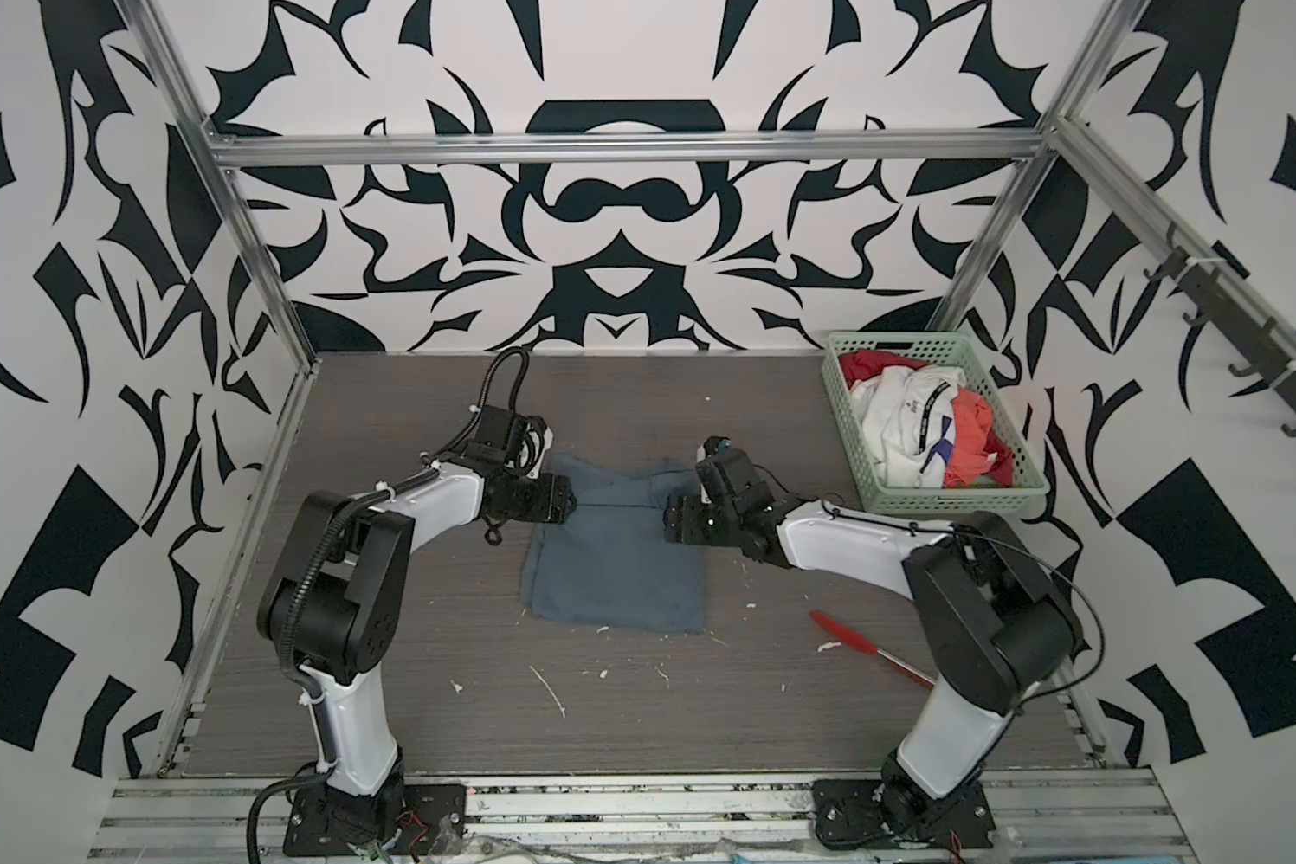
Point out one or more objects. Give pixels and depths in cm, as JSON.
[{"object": "green plastic basket", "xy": [935, 396], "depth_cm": 105.2}, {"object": "red t shirt in basket", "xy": [979, 455], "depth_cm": 99.9}, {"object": "red pen", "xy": [822, 619], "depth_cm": 88.9}, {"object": "aluminium base rail", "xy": [141, 822], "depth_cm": 76.6}, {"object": "horizontal aluminium frame bar", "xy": [228, 149], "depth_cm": 94.6}]
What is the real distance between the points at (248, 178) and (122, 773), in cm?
82.8
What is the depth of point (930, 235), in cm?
109.8
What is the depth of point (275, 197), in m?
1.042
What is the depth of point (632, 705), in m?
0.842
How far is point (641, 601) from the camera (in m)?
0.899
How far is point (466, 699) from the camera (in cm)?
84.8
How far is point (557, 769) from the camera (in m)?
0.794
